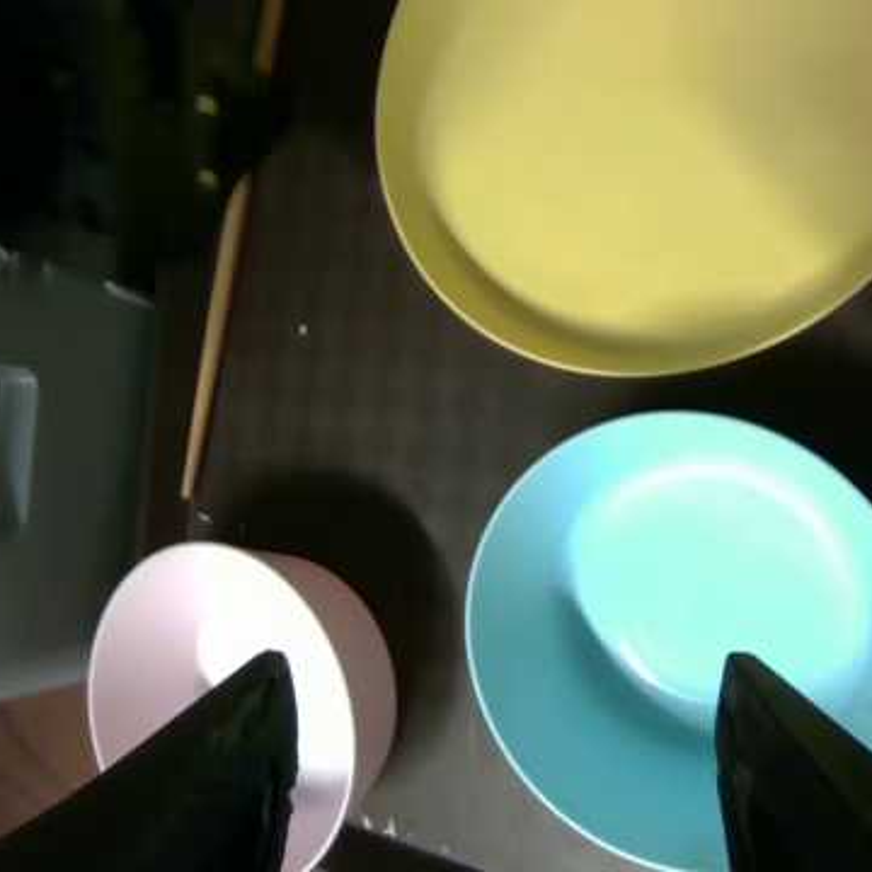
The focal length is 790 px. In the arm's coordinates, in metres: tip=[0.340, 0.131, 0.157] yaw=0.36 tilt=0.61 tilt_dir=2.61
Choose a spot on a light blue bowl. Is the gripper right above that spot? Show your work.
Light blue bowl: pixel (689, 546)
Going straight down, the gripper lands at: (710, 565)
Offset right in the picture: about -0.006 m
Offset up in the picture: about 0.006 m
Picture right, in the arm's axes = (cos(yaw), sin(yaw)) = (cos(0.36), sin(0.36)) = (0.936, 0.352)
Picture up, in the arm's axes = (-sin(yaw), cos(yaw)) = (-0.352, 0.936)
Move = offset right * picture right + offset up * picture up = -0.006 * (0.936, 0.352) + 0.006 * (-0.352, 0.936) = (-0.008, 0.004) m
Target = tip + move = (0.340, 0.131) + (-0.008, 0.004) = (0.332, 0.135) m
Length of the move = sqrt((-0.008)^2 + 0.004^2) = 0.009 m
Lined up (within 0.02 m)? 0.009 < 0.02, so yes
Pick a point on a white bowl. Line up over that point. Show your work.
White bowl: pixel (216, 604)
Going straight down, the gripper lands at: (710, 565)
Offset right in the picture: about -0.184 m
Offset up in the picture: about -0.025 m
Picture right, in the arm's axes = (cos(yaw), sin(yaw)) = (cos(0.36), sin(0.36)) = (0.936, 0.352)
Picture up, in the arm's axes = (-sin(yaw), cos(yaw)) = (-0.352, 0.936)
Move = offset right * picture right + offset up * picture up = -0.184 * (0.936, 0.352) + (-0.025) * (-0.352, 0.936) = (-0.163, -0.088) m
Target = tip + move = (0.340, 0.131) + (-0.163, -0.088) = (0.177, 0.043) m
Length of the move = sqrt((-0.163)^2 + (-0.088)^2) = 0.185 m
Lined up to begin with (within 0.02 m)? 0.185 >= 0.02, so no
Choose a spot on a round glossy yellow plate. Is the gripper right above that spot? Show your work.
Round glossy yellow plate: pixel (667, 161)
Going straight down, the gripper lands at: (710, 565)
Offset right in the picture: about -0.012 m
Offset up in the picture: about 0.127 m
Picture right, in the arm's axes = (cos(yaw), sin(yaw)) = (cos(0.36), sin(0.36)) = (0.936, 0.352)
Picture up, in the arm's axes = (-sin(yaw), cos(yaw)) = (-0.352, 0.936)
Move = offset right * picture right + offset up * picture up = -0.012 * (0.936, 0.352) + 0.127 * (-0.352, 0.936) = (-0.056, 0.115) m
Target = tip + move = (0.340, 0.131) + (-0.056, 0.115) = (0.284, 0.246) m
Length of the move = sqrt((-0.056)^2 + 0.115^2) = 0.128 m
Lined up (within 0.02 m)? 0.128 >= 0.02, so no
